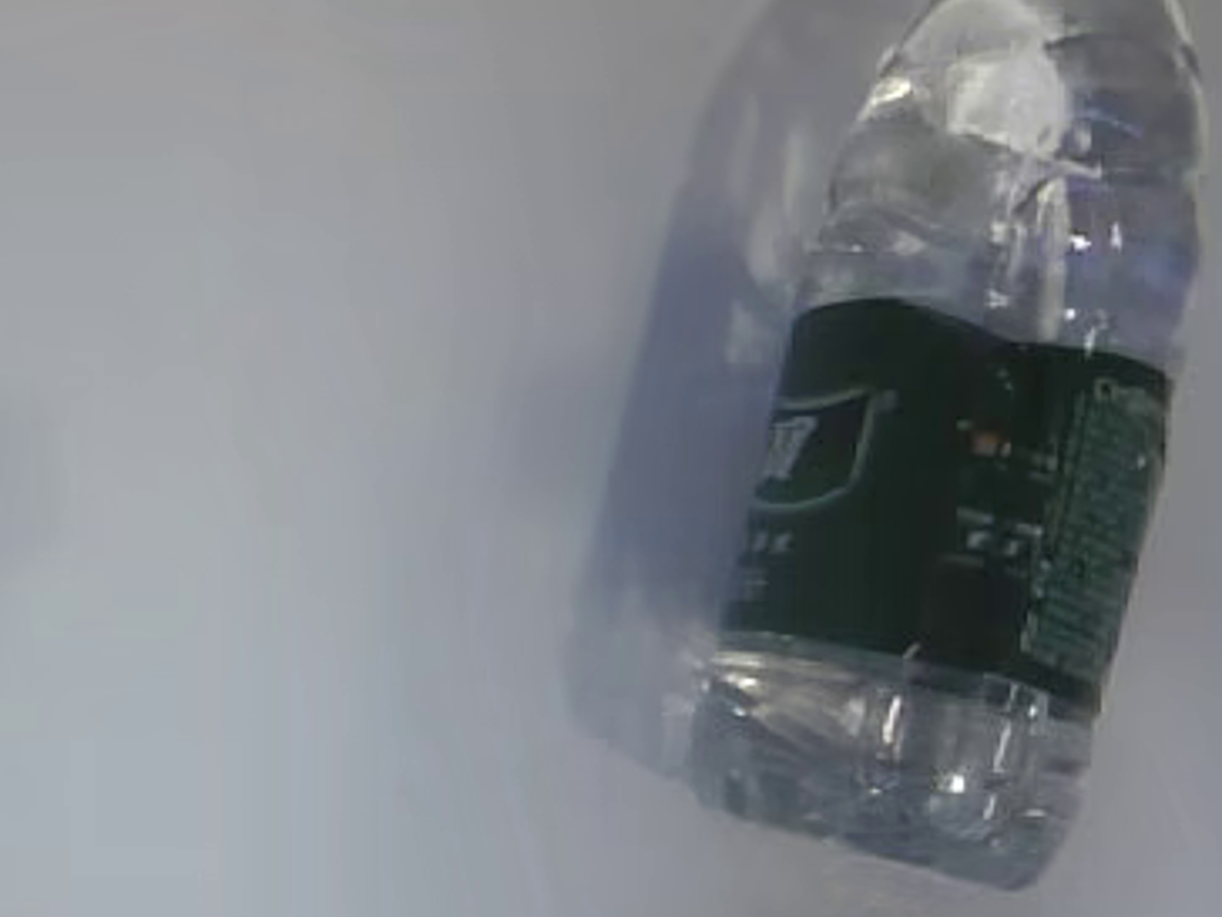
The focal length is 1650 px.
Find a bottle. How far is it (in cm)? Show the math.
Location: (955, 485)
Edges: (796, 315), (1165, 404)
Size in the image = sqrt((1165 - 796)**2 + (404 - 315)**2) = 380 px
Physical size ~ 5.6 cm
Depth = focal length * physical size / size in the image = 1650 * 5.6 / 380 = 24.3 cm
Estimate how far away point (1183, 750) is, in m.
0.299
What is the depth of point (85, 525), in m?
0.298
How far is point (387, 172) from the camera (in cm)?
30.2
